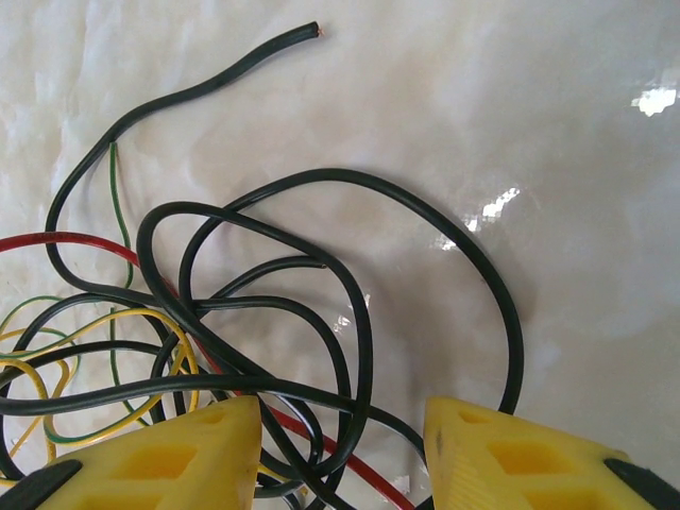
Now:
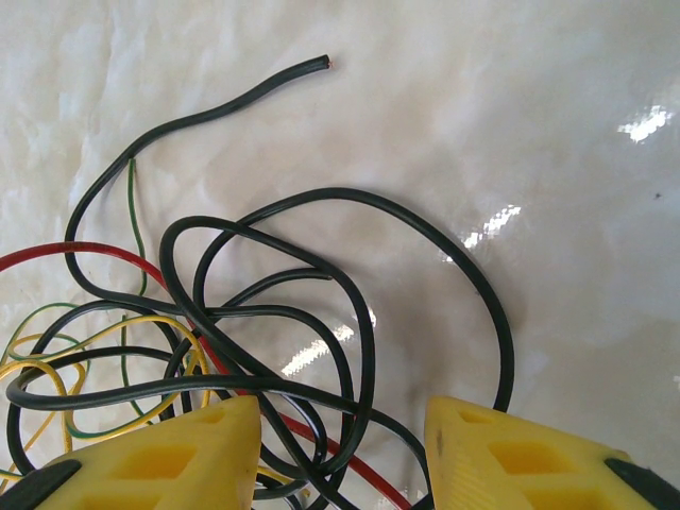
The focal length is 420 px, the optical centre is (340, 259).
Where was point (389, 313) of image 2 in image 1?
[388, 303]
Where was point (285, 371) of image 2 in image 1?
[279, 366]
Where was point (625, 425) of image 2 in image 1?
[644, 422]
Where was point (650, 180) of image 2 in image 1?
[678, 152]
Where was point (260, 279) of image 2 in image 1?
[250, 269]
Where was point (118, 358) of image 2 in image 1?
[107, 353]
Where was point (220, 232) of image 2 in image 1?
[206, 218]
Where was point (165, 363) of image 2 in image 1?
[154, 359]
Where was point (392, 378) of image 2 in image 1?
[392, 372]
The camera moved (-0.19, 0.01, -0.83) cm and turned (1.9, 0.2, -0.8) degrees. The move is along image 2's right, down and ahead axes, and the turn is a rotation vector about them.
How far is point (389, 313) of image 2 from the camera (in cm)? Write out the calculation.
In image 1: (388, 303)
Lens distortion: small
Corrected for the turn = (388, 303) rotated by (-1.9, -0.2, 0.8) degrees = (386, 318)
Parallax in y = 318 - 313 = 5 px, too small to triangulate
Depth: about 11.7 cm
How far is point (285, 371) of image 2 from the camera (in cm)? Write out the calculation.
In image 1: (279, 366)
Lens distortion: small
Corrected for the turn = (279, 366) rotated by (-1.9, -0.2, 0.8) degrees = (275, 380)
Parallax in x = 275 - 285 = -10 px
Pixels from centre = 275 - 340 = -65 px
Depth = (focal length * move right - pixels from centre * move ahead) / parallax = (420 * (-0.19) - (-65) * (-0.83)) / (-10) = (-79.8 - 53.95) / (-10) = -133.75 / (-10) = 13.4 cm
